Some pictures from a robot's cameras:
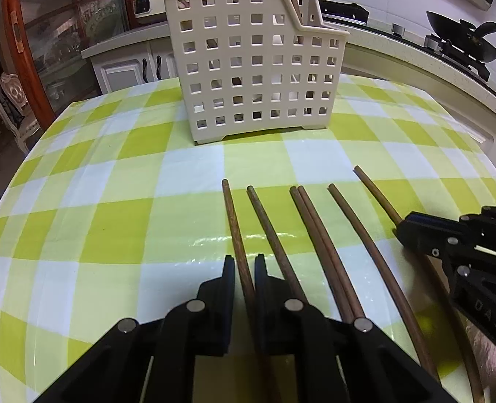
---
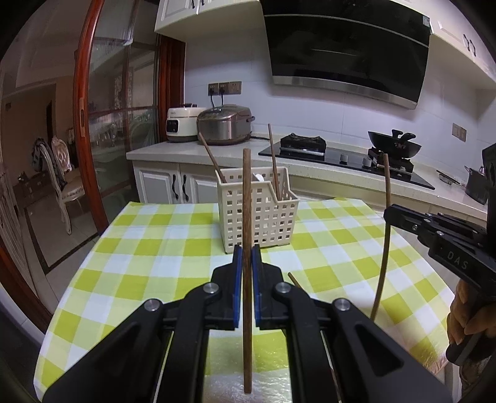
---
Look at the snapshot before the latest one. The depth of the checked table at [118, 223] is 153 millimetres.
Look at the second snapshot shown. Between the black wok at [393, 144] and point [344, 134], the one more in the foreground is the black wok at [393, 144].
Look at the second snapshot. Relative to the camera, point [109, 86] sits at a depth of 771 millimetres.
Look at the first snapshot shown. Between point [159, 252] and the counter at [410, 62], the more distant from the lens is the counter at [410, 62].
